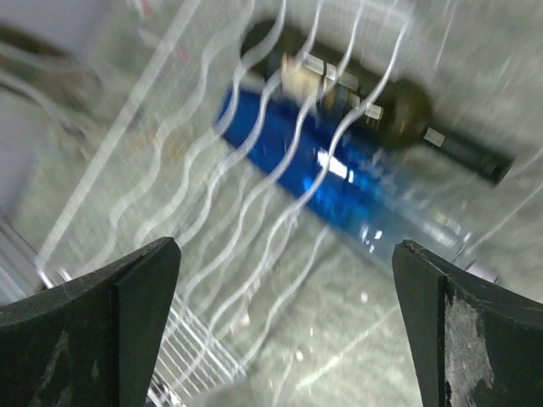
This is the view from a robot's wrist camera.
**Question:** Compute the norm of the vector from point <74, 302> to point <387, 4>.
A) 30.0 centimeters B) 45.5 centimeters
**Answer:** B

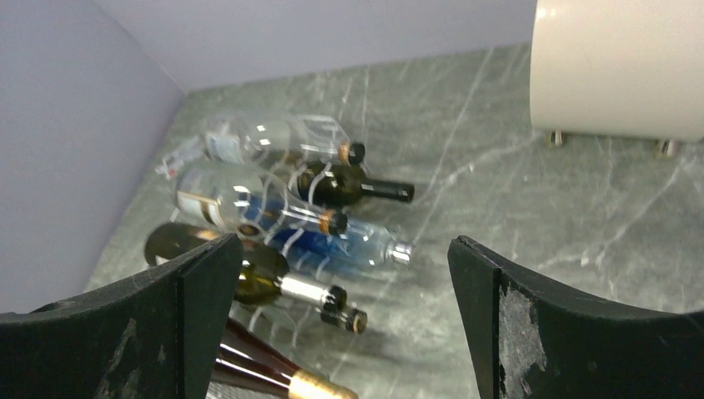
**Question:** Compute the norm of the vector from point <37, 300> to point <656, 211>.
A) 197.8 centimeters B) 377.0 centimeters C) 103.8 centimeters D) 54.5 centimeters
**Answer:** C

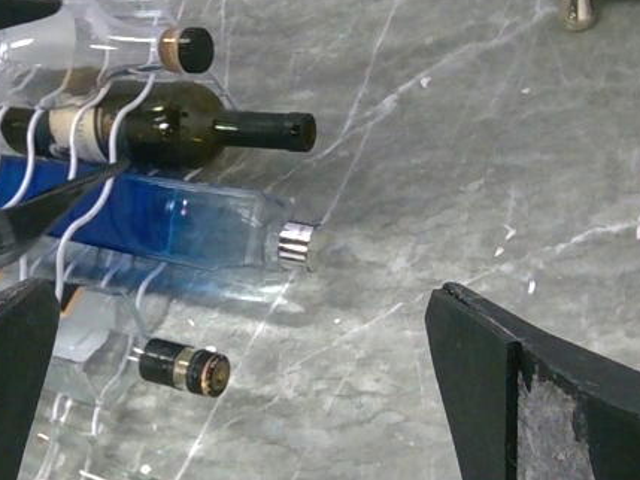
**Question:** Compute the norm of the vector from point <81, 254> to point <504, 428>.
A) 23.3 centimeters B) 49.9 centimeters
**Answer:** B

